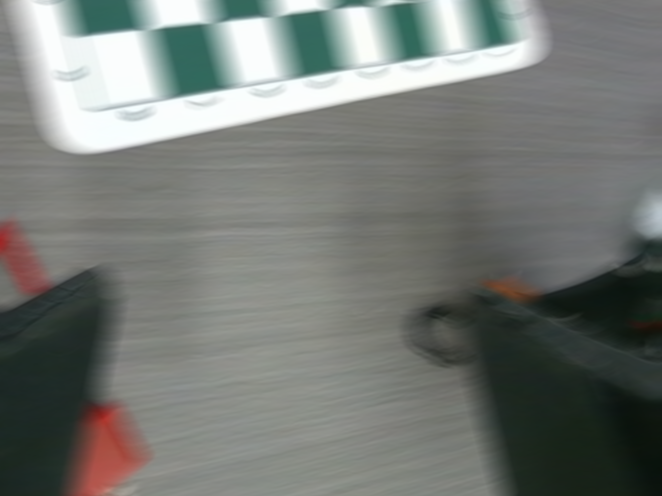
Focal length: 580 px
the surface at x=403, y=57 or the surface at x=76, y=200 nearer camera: The surface at x=76, y=200
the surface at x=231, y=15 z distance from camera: 0.312 meters
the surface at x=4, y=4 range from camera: 0.257 meters
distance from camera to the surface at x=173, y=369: 0.296 meters
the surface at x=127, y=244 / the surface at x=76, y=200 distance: 0.032 meters
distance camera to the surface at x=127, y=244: 0.285 meters
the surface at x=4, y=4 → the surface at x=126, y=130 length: 0.078 meters
